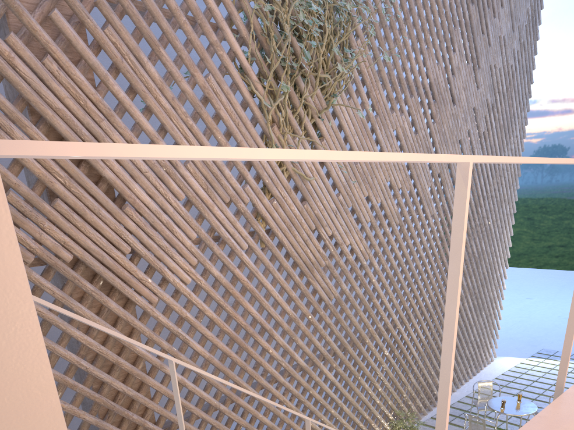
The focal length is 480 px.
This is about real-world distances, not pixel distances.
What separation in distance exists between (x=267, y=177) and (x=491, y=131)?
9.37ft

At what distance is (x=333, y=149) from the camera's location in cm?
280

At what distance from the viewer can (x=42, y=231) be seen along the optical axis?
5.21 ft

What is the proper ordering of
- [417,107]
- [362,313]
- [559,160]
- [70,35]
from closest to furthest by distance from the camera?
[559,160]
[70,35]
[362,313]
[417,107]

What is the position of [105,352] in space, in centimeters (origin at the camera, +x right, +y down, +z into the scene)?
(-66, 47, 169)

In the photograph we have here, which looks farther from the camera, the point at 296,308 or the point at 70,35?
the point at 296,308

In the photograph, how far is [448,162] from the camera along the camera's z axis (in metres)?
0.64

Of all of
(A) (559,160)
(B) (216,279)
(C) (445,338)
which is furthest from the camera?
(B) (216,279)

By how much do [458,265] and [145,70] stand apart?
156cm

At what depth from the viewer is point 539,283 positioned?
9999mm

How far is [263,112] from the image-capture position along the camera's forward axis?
2.45 meters

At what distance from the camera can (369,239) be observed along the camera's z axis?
124 inches

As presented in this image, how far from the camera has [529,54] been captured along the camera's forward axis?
5.17m

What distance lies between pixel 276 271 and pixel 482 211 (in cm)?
285

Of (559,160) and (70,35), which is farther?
(70,35)

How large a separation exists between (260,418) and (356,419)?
3.35 ft

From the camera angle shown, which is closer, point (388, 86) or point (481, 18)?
point (388, 86)

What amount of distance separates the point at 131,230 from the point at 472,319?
159 inches

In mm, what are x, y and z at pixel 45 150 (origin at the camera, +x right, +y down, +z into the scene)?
(-140, -34, 314)

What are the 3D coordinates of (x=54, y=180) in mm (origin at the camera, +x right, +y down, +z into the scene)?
(-718, -95, 1638)

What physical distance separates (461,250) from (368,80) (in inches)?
97.9

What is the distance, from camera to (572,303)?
3.54 feet

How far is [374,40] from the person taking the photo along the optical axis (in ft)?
10.1
